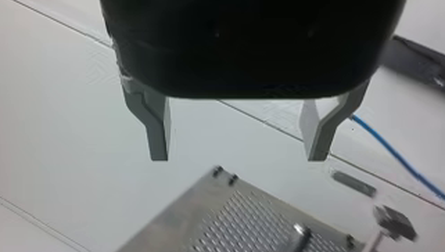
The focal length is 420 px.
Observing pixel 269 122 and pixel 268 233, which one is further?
pixel 269 122

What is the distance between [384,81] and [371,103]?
0.251ft

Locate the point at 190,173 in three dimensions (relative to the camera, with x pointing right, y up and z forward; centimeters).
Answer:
(-9.6, -14.4, 125.7)

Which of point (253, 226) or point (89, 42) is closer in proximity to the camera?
point (253, 226)

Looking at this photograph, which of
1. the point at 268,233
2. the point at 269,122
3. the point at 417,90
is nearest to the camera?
the point at 268,233

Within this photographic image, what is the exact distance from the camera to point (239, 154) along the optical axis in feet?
3.96

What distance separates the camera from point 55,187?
4.560 ft

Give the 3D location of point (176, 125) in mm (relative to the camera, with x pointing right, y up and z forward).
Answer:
(-136, 2, 1242)

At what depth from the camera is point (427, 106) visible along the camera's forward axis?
127.9 cm

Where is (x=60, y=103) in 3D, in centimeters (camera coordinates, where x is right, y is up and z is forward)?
(-52.0, 7.3, 133.5)

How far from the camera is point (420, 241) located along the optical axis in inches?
44.33

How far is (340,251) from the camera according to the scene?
64.2cm

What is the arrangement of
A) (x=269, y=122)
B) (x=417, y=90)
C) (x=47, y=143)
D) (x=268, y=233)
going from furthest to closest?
(x=47, y=143) → (x=417, y=90) → (x=269, y=122) → (x=268, y=233)

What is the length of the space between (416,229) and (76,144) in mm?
1024

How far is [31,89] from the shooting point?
1.35 meters

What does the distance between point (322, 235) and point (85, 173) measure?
91.2 centimetres

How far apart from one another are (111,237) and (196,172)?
0.38m

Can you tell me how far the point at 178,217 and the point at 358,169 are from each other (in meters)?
0.74

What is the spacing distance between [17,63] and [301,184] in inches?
38.33

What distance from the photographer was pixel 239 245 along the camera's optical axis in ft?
1.73

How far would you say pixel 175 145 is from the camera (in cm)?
125.5

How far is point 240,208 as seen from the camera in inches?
24.86
